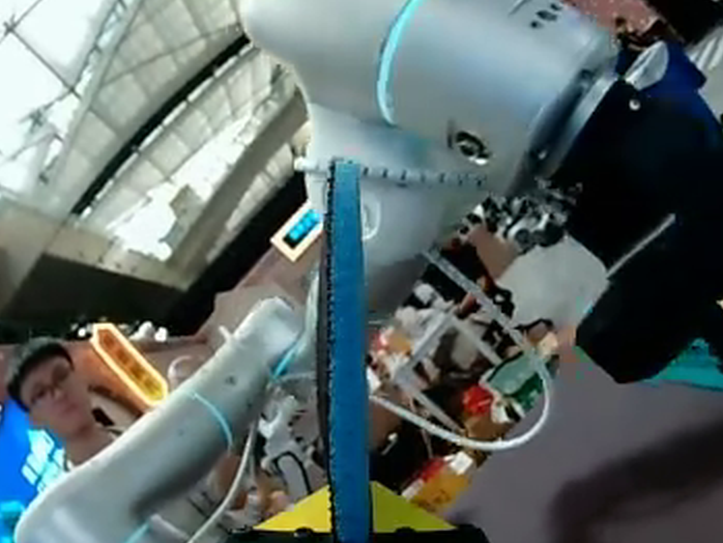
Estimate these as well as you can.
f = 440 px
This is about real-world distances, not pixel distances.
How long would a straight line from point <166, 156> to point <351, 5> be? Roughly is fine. 645 centimeters or so.
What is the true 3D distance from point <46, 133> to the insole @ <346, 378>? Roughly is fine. They're about 555 centimeters apart.
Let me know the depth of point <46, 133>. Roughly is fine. I'd estimate 393 centimeters.
